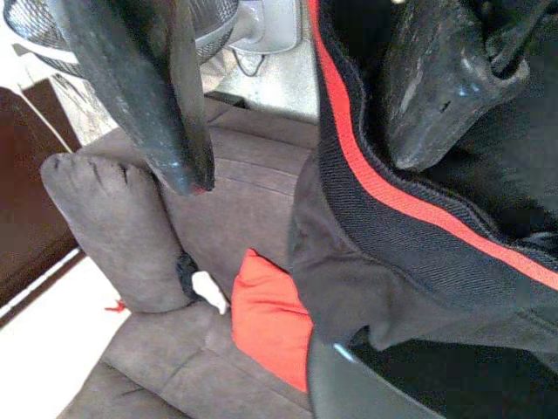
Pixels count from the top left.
Input: does the spot at (396, 385) sit closer to the lens than the spot at (271, 167) does
True or false?
Output: true
Input: Compute the depth of the spot at (258, 354) in camera coordinates. Roughly is fine. Answer in a sentence.
Output: The depth at the spot at (258, 354) is 34 inches.
Input: Does the spot at (134, 55) sit beyond the 1 inch mark from the camera? True or false?
Output: true
Input: How far is it from the spot at (396, 385) over to the spot at (351, 235)? Roughly is fine. Answer in a sentence.
Output: From the spot at (396, 385) to the spot at (351, 235) it is 8 inches.
Input: The spot at (426, 148) or the spot at (351, 235), farther from camera? Answer in a sentence.
Output: Between the spot at (426, 148) and the spot at (351, 235), the object deeper in the scene is the spot at (351, 235).
Input: What depth would a depth sensor at the camera report for the spot at (450, 26)? Roughly is fine. Answer in a sentence.
Output: The picture puts the spot at (450, 26) at a depth of 2 inches.
Input: So how far is the spot at (134, 55) from the spot at (258, 354)? Roughly is fine. Answer in a sentence.
Output: The segment joining the spot at (134, 55) and the spot at (258, 354) has a length of 35 inches.
